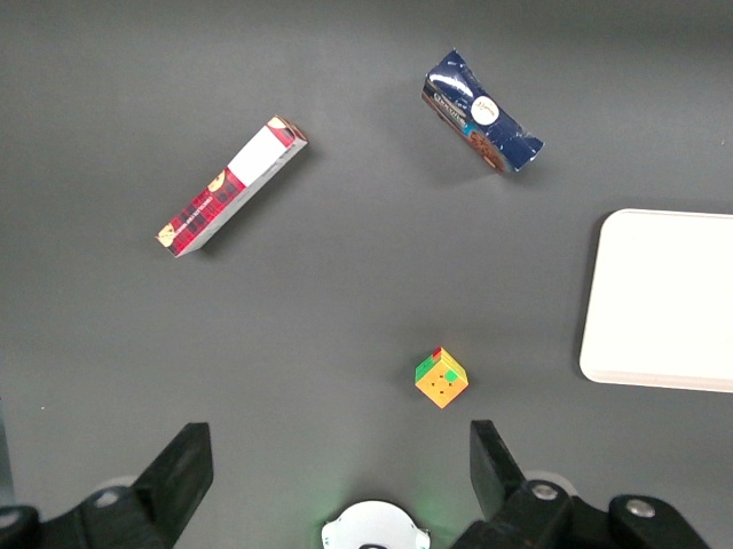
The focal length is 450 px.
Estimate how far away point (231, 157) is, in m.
0.642
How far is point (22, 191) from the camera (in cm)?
66.4
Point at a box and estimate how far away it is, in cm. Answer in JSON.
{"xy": [276, 143], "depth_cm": 55.6}
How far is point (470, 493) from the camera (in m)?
0.728
